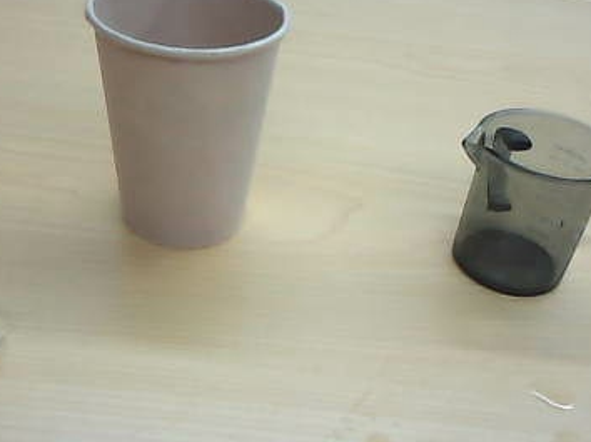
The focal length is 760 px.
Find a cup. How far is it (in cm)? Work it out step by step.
Position in the image: (174, 165)
Endpoints: (104, 91), (260, 128)
Size in the image = sqrt((260 - 104)^2 + (128 - 91)^2) = 160 px
True size: about 6.0 cm
Distance = focal length * true size / size in the image = 760 * 6.0 / 160 = 28.5 cm
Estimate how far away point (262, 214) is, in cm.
34.7
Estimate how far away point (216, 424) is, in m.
0.25
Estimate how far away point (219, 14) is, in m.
0.31
